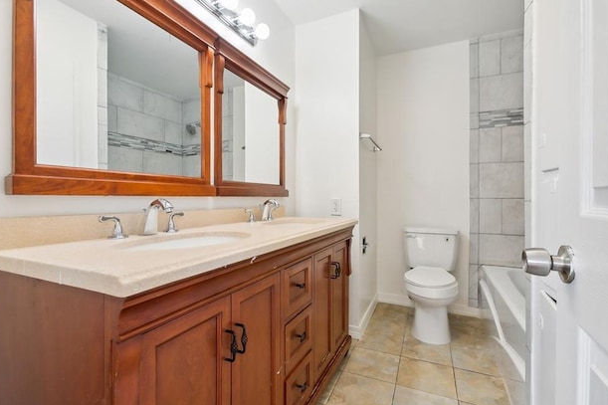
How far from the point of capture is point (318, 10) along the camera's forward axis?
2015 mm

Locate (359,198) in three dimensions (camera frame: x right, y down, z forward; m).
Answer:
(0.40, -0.03, 2.02)

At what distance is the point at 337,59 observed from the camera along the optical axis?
2.06 meters

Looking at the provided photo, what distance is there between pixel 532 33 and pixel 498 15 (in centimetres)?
164

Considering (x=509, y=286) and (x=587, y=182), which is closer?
(x=587, y=182)

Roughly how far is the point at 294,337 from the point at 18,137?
1.07 m

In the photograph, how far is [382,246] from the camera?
2.67m

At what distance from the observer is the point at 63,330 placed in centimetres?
53

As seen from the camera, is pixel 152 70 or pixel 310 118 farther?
pixel 310 118

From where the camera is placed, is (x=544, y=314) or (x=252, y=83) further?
(x=252, y=83)

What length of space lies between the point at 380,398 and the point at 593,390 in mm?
1263

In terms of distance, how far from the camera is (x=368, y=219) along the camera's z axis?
2.34m

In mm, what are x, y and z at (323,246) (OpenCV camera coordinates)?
(95, 210, 1334)

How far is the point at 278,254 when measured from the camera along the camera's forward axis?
923 mm

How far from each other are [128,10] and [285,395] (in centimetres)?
152

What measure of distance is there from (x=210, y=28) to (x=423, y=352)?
224 centimetres

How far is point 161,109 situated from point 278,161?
2.96 ft

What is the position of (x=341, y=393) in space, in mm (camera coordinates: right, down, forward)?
(196, 990, 1437)

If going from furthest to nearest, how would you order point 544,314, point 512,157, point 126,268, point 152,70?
point 512,157 → point 152,70 → point 544,314 → point 126,268

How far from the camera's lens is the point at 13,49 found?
74 centimetres

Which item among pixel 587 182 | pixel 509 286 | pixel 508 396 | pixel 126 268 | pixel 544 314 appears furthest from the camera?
pixel 509 286

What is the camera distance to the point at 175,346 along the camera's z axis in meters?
0.59

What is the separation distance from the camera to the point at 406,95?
2.59m
